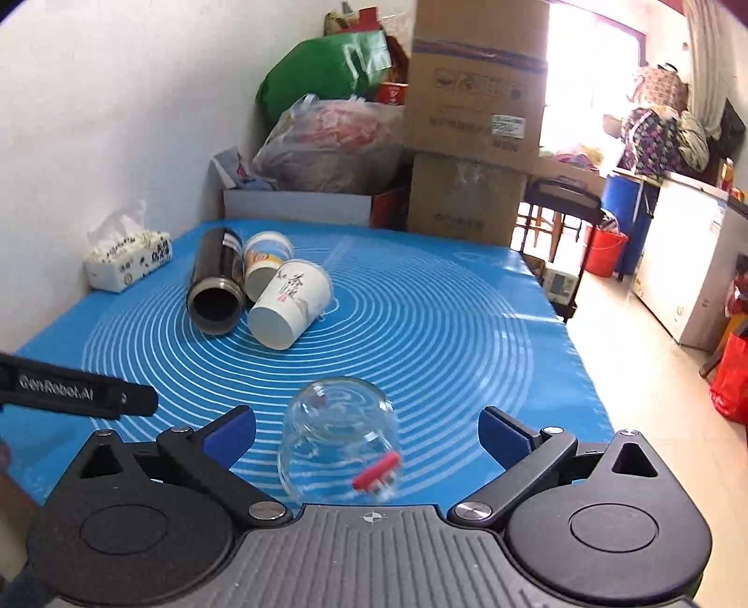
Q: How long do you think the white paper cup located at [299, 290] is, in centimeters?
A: 9.7 centimeters.
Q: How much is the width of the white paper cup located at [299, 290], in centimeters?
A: 5.7 centimeters.
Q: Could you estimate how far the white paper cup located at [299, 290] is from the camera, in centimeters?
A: 32.9 centimeters.
